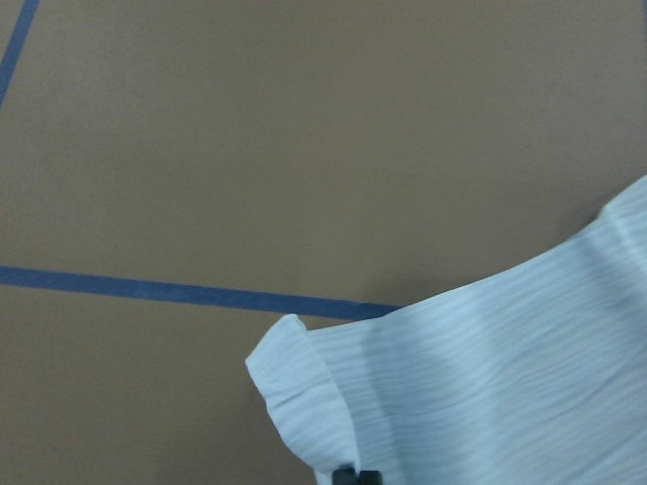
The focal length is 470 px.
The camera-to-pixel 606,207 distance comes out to 0.254 metres.
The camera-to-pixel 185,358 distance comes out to 0.242 metres.
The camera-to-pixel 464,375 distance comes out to 0.226 metres.
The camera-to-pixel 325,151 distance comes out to 0.275 metres.
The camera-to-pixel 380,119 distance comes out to 0.281 metres.
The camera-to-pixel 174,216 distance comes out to 0.265 metres.
